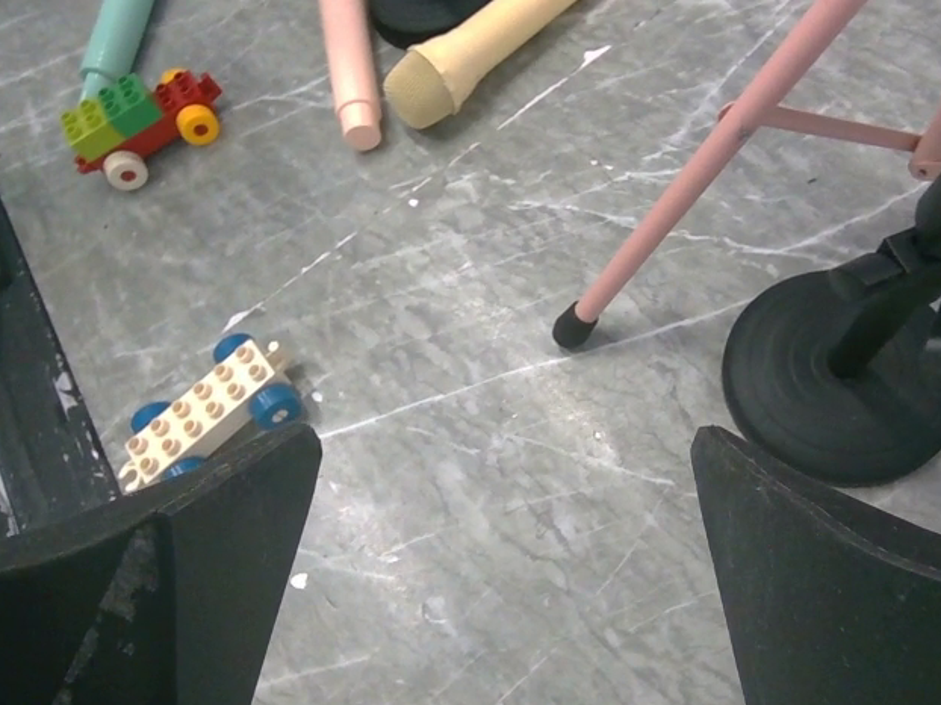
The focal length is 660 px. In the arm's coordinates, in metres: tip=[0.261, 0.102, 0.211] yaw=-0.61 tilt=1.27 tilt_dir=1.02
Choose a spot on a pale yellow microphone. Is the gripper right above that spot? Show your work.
Pale yellow microphone: pixel (430, 82)
Going straight down, the gripper lands at: (594, 549)
Error right in the picture: about -0.089 m
Error up in the picture: about 0.288 m
Picture right, in the arm's axes = (cos(yaw), sin(yaw)) = (cos(-0.61), sin(-0.61)) = (0.820, -0.573)
Picture up, in the arm's axes = (-sin(yaw), cos(yaw)) = (0.573, 0.820)
Move = error right * picture right + error up * picture up = -0.089 * (0.820, -0.573) + 0.288 * (0.573, 0.820) = (0.092, 0.287) m
Goal = tip + move = (0.261, 0.102) + (0.092, 0.287) = (0.353, 0.389) m
Distance to move = sqrt(0.092^2 + 0.287^2) = 0.301 m
Lined up (within 0.02 m)? 0.301 >= 0.02, so no
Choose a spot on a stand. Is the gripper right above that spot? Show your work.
Stand: pixel (854, 386)
Going straight down, the gripper lands at: (594, 549)
Error right in the picture: about 0.133 m
Error up in the picture: about 0.072 m
Picture right, in the arm's axes = (cos(yaw), sin(yaw)) = (cos(-0.61), sin(-0.61)) = (0.820, -0.573)
Picture up, in the arm's axes = (-sin(yaw), cos(yaw)) = (0.573, 0.820)
Move = error right * picture right + error up * picture up = 0.133 * (0.820, -0.573) + 0.072 * (0.573, 0.820) = (0.150, -0.017) m
Goal = tip + move = (0.261, 0.102) + (0.150, -0.017) = (0.411, 0.085) m
Distance to move = sqrt(0.150^2 + (-0.017)^2) = 0.151 m
Lined up (within 0.02 m)? 0.151 >= 0.02, so no
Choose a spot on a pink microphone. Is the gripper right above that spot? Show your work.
Pink microphone: pixel (345, 59)
Going straight down, the gripper lands at: (594, 549)
Error right in the picture: about -0.157 m
Error up in the picture: about 0.332 m
Picture right, in the arm's axes = (cos(yaw), sin(yaw)) = (cos(-0.61), sin(-0.61)) = (0.820, -0.573)
Picture up, in the arm's axes = (-sin(yaw), cos(yaw)) = (0.573, 0.820)
Move = error right * picture right + error up * picture up = -0.157 * (0.820, -0.573) + 0.332 * (0.573, 0.820) = (0.061, 0.362) m
Goal = tip + move = (0.261, 0.102) + (0.061, 0.362) = (0.322, 0.464) m
Distance to move = sqrt(0.061^2 + 0.362^2) = 0.367 m
Lined up (within 0.02 m)? 0.367 >= 0.02, so no
